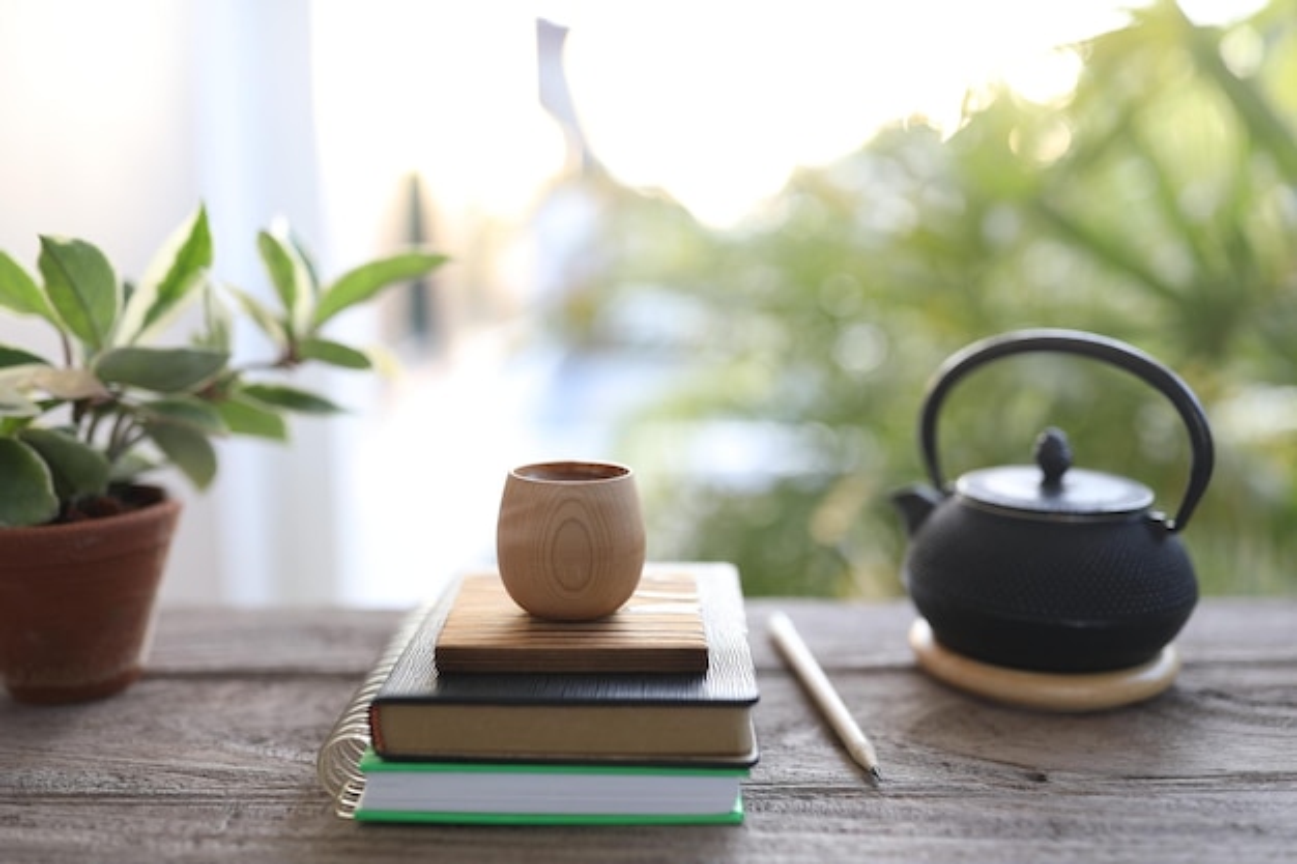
What's the black iron teapot located at [1051, 537]'s width? Round it. Reply in plain English. It's about 15 centimetres across.
At what distance from the camera does the green book located at [545, 792] appear? Round it. Reply in plain English. Its depth is about 51 centimetres.
Now determine: the black iron teapot located at [1051, 537] or the brown book cover located at [581, 701], which is farther from the camera? Reply in plain English. I think the black iron teapot.
